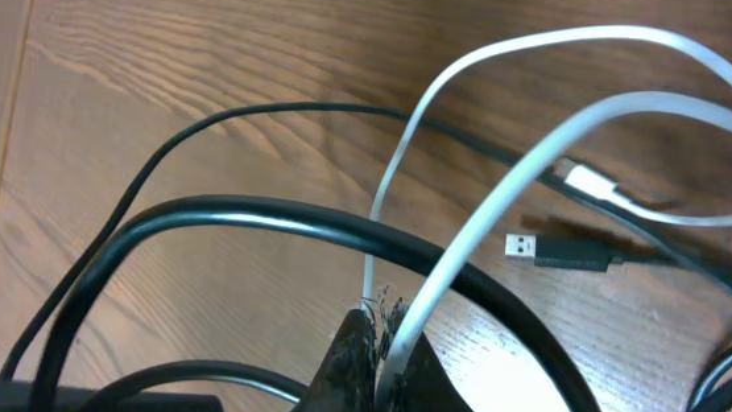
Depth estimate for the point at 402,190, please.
Depth: 232 millimeters.

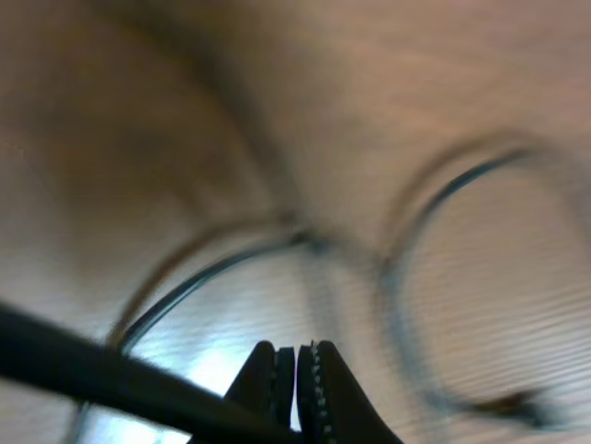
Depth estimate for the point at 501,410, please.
Depth: 207 millimeters.

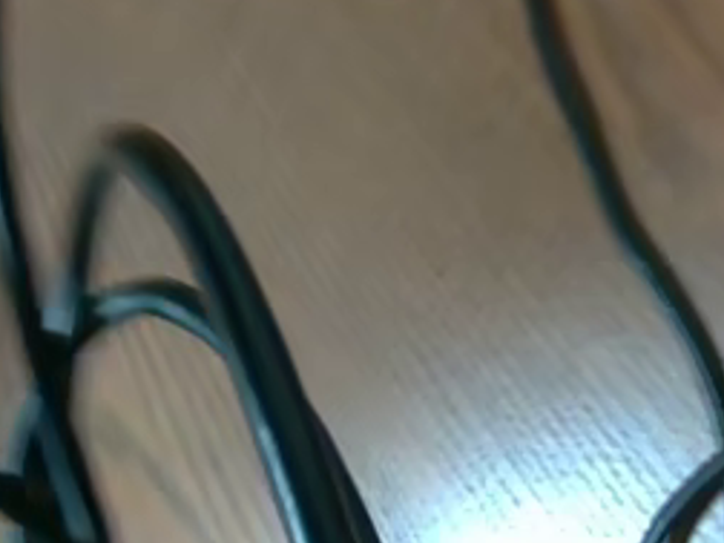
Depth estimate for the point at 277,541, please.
Depth: 282 millimeters.

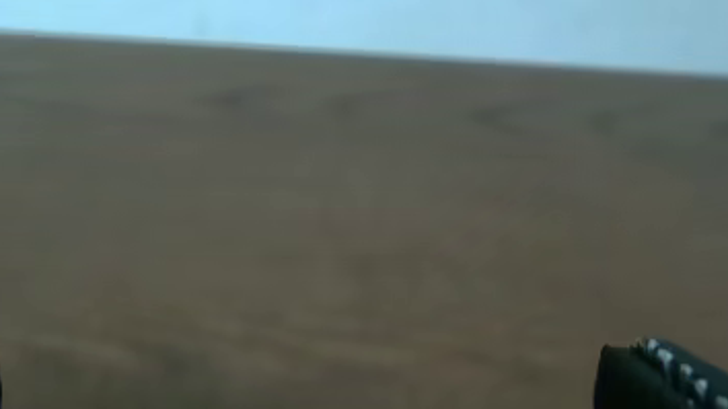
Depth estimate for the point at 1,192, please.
Depth: 380 millimeters.

